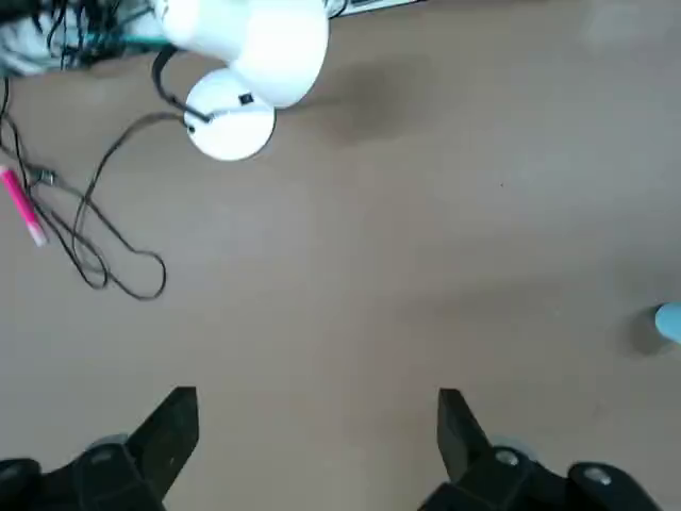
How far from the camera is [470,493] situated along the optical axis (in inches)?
3.09

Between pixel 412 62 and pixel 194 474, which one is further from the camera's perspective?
pixel 194 474

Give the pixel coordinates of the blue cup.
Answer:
[671, 318]

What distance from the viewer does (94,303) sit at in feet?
2.195

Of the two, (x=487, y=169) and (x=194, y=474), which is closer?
(x=487, y=169)

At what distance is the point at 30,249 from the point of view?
66.4 cm

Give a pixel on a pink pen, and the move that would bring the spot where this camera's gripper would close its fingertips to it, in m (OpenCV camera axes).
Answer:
[22, 208], offset (-0.499, -0.135, 0.493)

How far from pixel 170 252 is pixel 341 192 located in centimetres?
29.0

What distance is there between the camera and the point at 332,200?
651 mm

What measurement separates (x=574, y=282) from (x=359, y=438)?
1.401 ft

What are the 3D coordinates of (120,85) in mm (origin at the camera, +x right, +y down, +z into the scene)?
(-349, -277, 644)

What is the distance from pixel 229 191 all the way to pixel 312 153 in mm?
144

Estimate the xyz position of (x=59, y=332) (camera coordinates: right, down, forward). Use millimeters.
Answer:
(-466, 117, 673)

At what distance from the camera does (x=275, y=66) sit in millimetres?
358

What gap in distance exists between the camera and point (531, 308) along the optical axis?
2.153ft

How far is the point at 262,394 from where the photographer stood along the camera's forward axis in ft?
2.212

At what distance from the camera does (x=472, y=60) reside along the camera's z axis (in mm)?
632

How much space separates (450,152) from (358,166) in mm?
146
